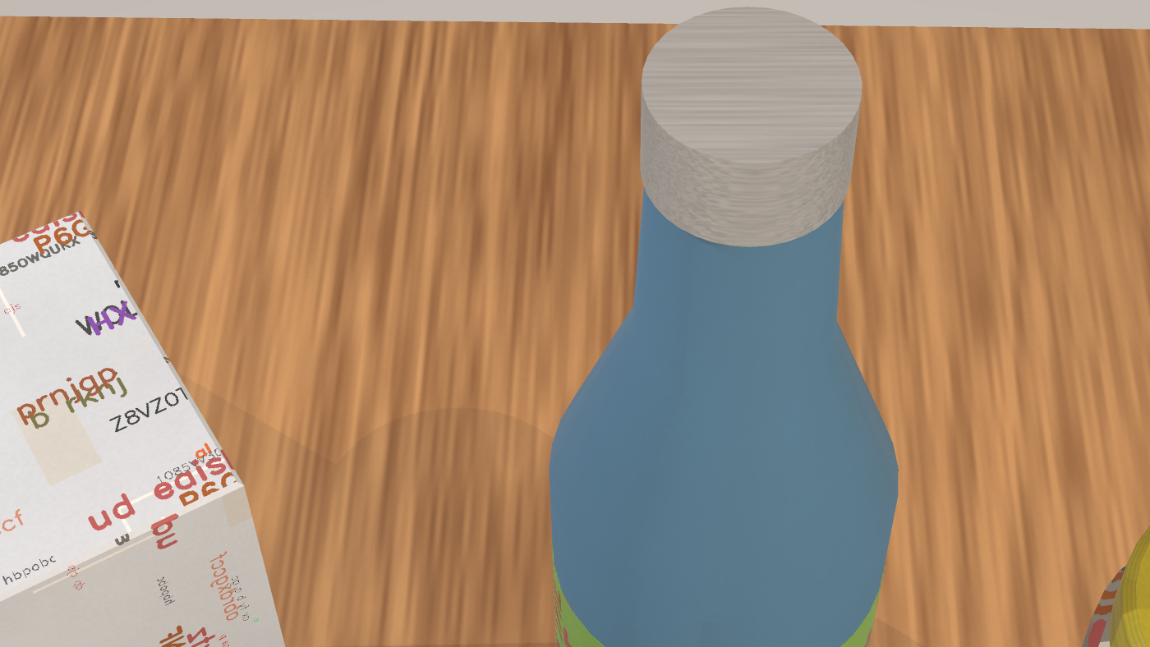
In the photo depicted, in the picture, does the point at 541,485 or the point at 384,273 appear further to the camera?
the point at 384,273

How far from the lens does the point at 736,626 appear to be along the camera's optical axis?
0.333 metres

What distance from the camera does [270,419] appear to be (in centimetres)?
52.9

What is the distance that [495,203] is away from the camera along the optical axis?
575 mm

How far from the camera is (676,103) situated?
276mm

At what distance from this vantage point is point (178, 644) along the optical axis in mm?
348

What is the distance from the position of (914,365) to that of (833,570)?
0.211 m

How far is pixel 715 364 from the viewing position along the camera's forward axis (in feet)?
0.994

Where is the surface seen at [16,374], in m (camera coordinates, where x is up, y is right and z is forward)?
(-0.009, -0.093, 0.340)

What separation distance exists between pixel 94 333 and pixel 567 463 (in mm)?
83

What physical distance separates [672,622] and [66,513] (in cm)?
9.9

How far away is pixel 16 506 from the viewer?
0.324 m

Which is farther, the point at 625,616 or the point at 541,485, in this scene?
the point at 541,485

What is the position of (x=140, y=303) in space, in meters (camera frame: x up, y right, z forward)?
(0.005, -0.118, 0.554)

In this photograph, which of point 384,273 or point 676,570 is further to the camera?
point 384,273

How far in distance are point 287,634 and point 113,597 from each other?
163mm

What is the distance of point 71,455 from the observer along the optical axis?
33.0 cm
